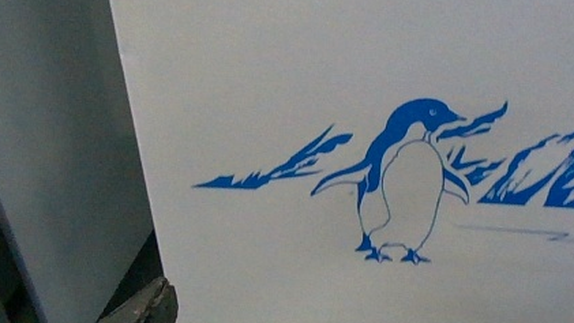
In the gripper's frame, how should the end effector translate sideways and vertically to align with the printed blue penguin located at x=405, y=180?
1.1in to the right, 3.2in down
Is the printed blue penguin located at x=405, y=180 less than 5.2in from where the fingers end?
no
